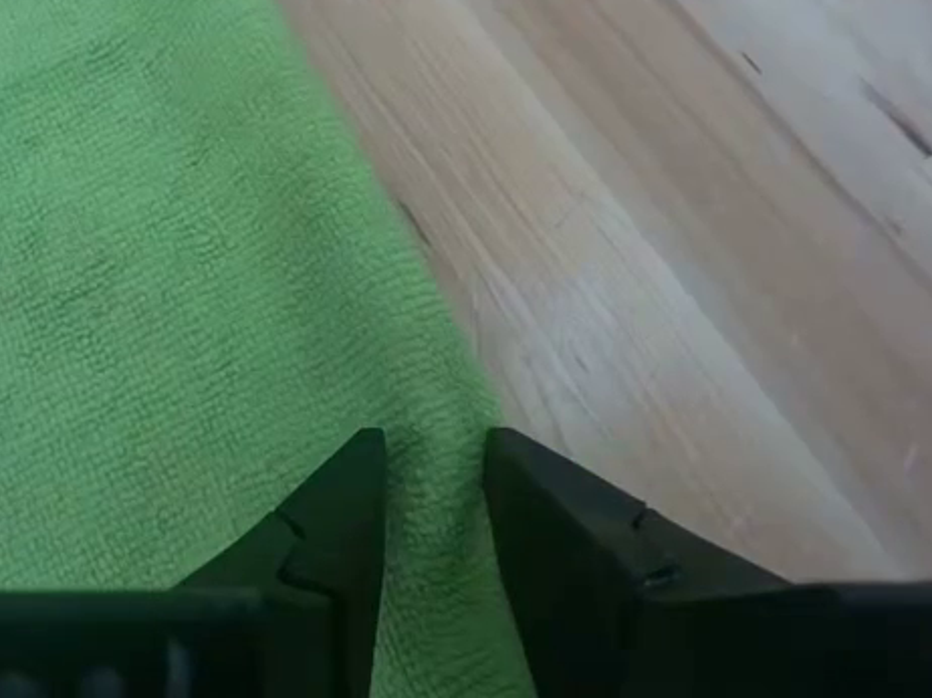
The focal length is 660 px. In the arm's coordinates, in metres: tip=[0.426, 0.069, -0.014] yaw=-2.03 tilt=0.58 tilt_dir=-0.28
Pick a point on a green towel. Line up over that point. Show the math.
Green towel: pixel (81, 297)
Spot straight below the gripper: (436, 448)
Gap right in the image ≈ -0.067 m
Gap up in the image ≈ 0.028 m
Image right, in the arm's axes = (cos(yaw), sin(yaw)) = (cos(-2.03), sin(-2.03)) = (-0.443, -0.896)
Image up, in the arm's axes = (-sin(yaw), cos(yaw)) = (0.896, -0.443)
Move = gap right * image right + gap up * image up = -0.067 * (-0.443, -0.896) + 0.028 * (0.896, -0.443) = (0.055, 0.048) m
New position = tip + move = (0.426, 0.069) + (0.055, 0.048) = (0.481, 0.117) m
Length of the move = sqrt(0.055^2 + 0.048^2) = 0.073 m
Already lined up (within 0.02 m)? 0.073 >= 0.02, so no
